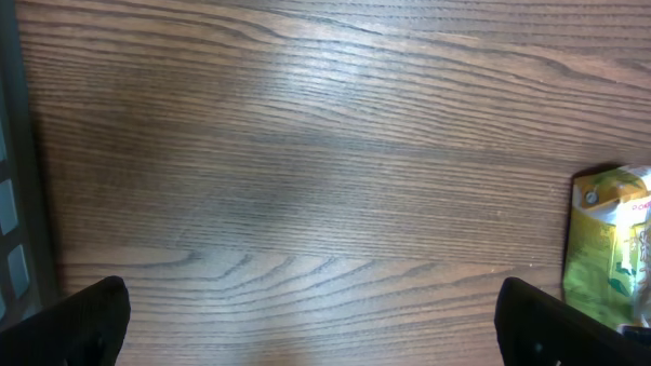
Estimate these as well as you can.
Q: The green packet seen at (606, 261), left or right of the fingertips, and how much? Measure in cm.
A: Right 22.0cm
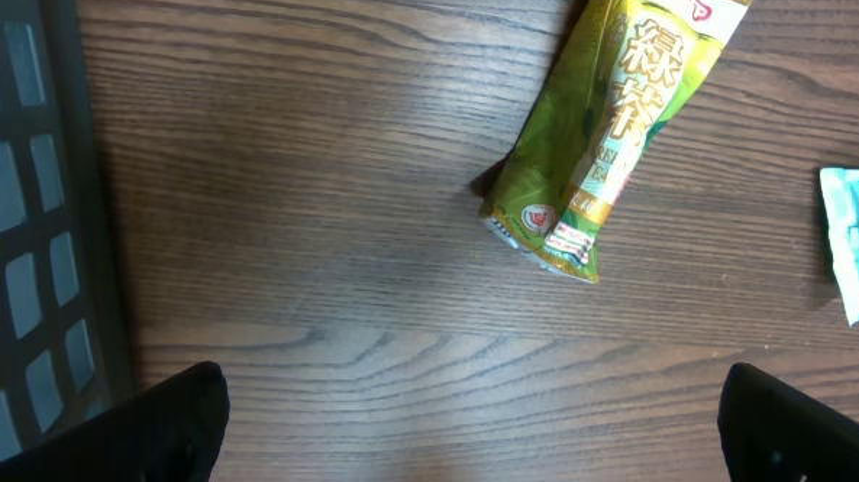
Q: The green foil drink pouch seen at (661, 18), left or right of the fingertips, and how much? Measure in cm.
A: Right 7.3cm
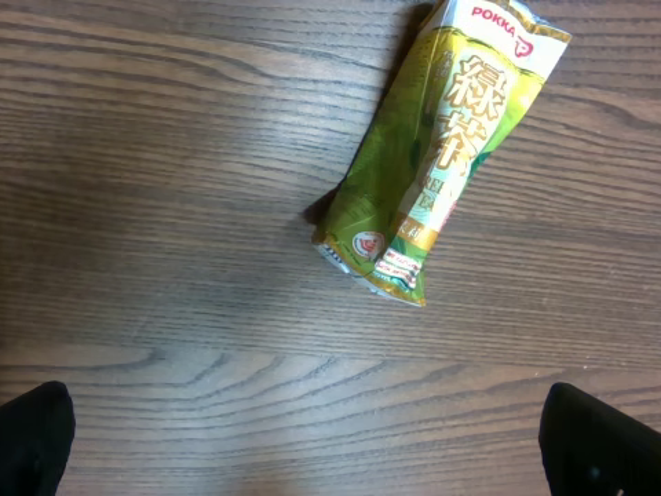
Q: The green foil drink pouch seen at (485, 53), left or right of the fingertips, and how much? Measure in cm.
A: Right 7.3cm
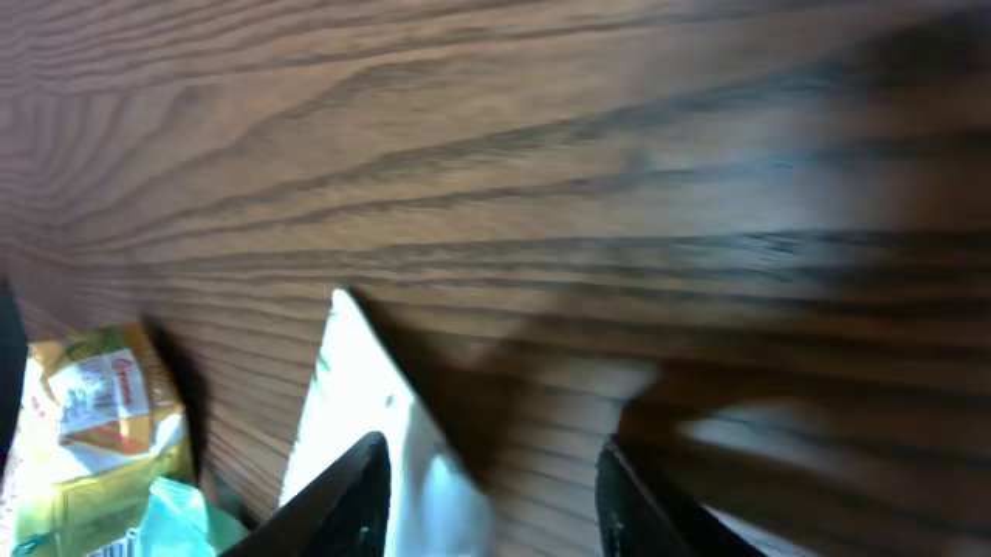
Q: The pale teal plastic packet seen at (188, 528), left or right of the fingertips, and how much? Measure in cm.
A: Left 11.7cm
